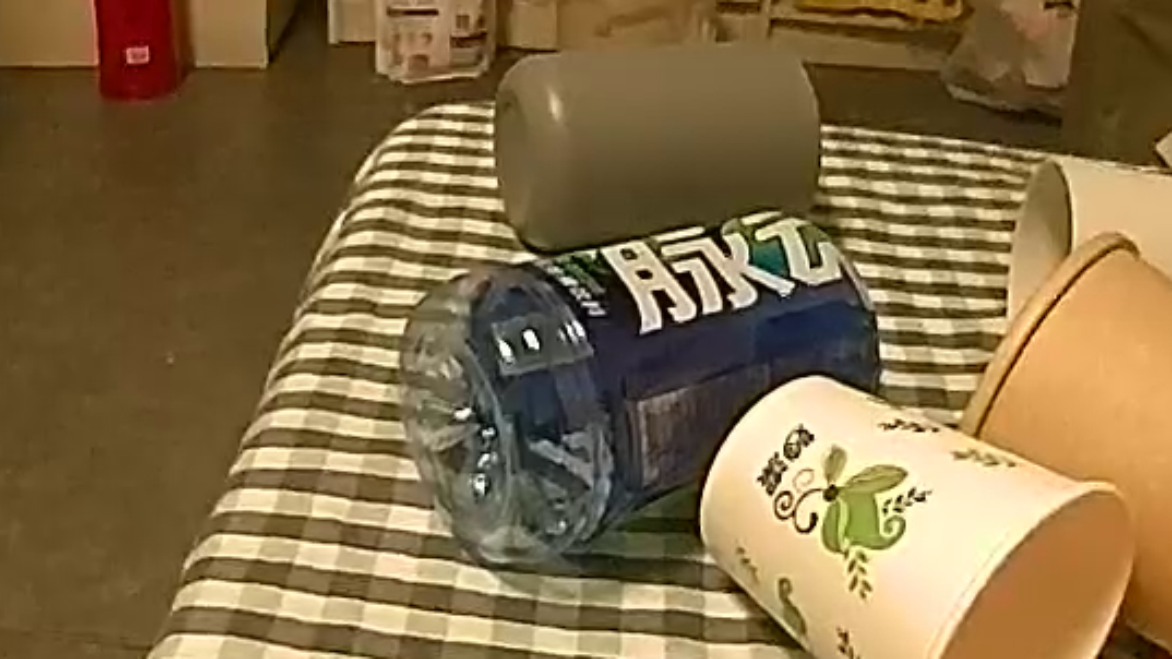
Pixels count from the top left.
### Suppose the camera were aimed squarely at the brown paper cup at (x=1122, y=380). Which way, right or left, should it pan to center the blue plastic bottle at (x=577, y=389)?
left

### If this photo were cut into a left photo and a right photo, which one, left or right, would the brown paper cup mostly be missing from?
left

